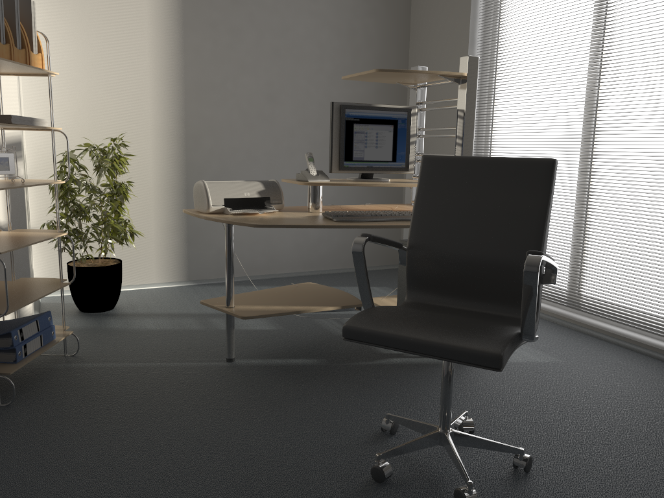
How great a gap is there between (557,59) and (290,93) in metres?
1.98

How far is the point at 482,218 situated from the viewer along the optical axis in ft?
6.65

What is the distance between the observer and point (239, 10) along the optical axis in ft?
14.1

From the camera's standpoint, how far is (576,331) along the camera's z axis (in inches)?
138

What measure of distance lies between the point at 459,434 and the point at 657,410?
1058 millimetres

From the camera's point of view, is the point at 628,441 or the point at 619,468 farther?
the point at 628,441

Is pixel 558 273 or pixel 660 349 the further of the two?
pixel 558 273

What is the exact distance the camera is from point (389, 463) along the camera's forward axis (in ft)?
6.16

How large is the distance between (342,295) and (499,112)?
83.3 inches

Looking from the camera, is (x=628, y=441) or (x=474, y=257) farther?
(x=628, y=441)

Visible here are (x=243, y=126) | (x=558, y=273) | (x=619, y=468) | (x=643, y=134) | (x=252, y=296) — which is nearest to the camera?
(x=619, y=468)

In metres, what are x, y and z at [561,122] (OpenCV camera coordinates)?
(1.52, -0.83, 3.80)

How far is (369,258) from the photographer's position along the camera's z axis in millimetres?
5160

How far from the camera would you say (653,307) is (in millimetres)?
3154

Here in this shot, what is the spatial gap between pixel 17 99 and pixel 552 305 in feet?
11.4

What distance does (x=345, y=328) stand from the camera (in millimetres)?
1751

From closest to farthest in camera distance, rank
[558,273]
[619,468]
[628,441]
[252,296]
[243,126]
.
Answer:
[619,468] < [628,441] < [252,296] < [558,273] < [243,126]

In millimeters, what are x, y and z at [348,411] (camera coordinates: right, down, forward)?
(68, 667, 2362)

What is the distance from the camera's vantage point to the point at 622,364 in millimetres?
2975

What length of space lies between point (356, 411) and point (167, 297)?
2.14 m

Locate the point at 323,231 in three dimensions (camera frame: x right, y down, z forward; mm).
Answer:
(-69, -152, 4915)

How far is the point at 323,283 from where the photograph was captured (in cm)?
460

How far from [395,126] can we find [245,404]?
1.69m
